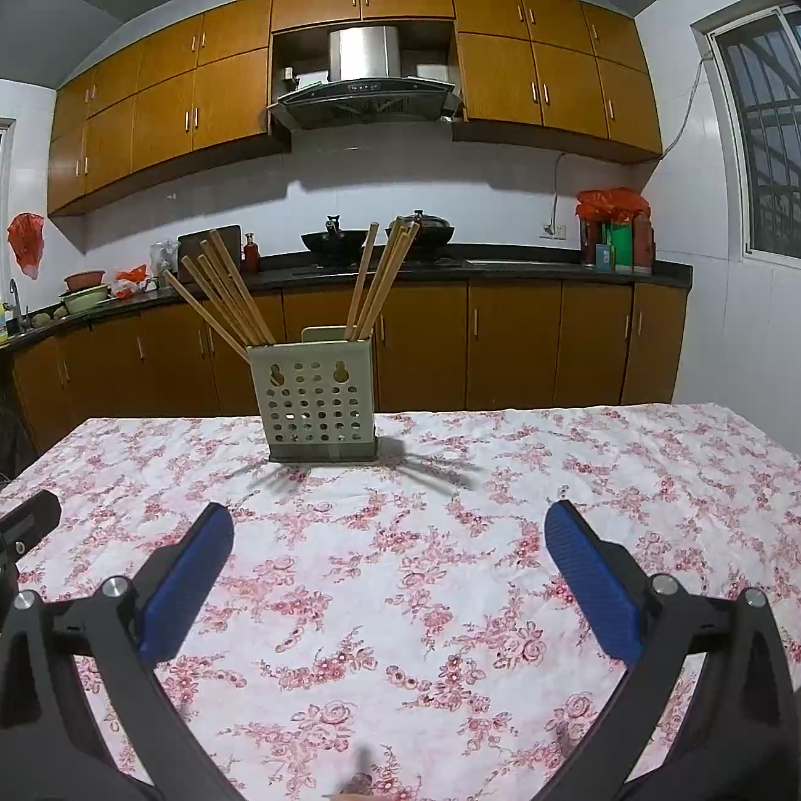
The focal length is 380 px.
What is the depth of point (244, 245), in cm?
188.9
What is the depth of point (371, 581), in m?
0.27
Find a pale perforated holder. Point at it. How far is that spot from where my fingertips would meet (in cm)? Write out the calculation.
Where the fingertips would meet: at (393, 506), depth ≈ 12.9 cm
Pale perforated holder: at (312, 385), depth ≈ 39.3 cm
Forward = object depth − fingertip depth = 39.3 − 12.9 = 26.4 cm
Right of the fingertips ≈ -8.3 cm
Down from the fingertips ≈ -5.4 cm
Total distance = √(forward² + right² + down²) = √(26.4² + (-8.3)² + (-5.4)²) = 28.2 cm
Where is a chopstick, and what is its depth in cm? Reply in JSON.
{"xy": [356, 296], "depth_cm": 33.6}
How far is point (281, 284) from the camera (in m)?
1.46
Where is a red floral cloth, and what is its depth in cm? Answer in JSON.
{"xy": [390, 632], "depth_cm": 22.3}
